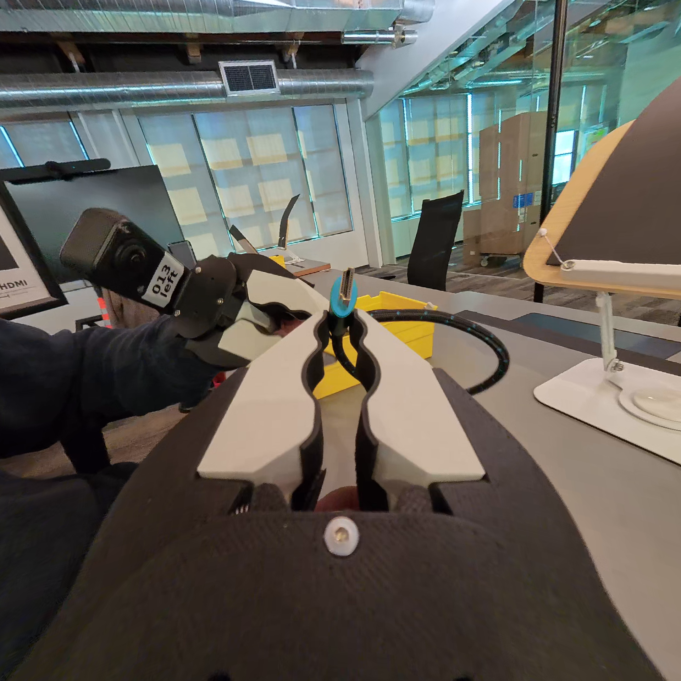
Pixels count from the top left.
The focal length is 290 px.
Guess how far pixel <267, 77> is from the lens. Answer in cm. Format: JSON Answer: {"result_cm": 361.7}
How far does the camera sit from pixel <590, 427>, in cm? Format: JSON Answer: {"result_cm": 33.4}
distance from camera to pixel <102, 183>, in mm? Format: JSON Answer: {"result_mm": 2810}
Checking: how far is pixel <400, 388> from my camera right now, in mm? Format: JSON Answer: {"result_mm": 86}
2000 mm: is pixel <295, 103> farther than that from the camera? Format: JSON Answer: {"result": true}
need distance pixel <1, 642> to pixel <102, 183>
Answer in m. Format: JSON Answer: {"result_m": 3.820}
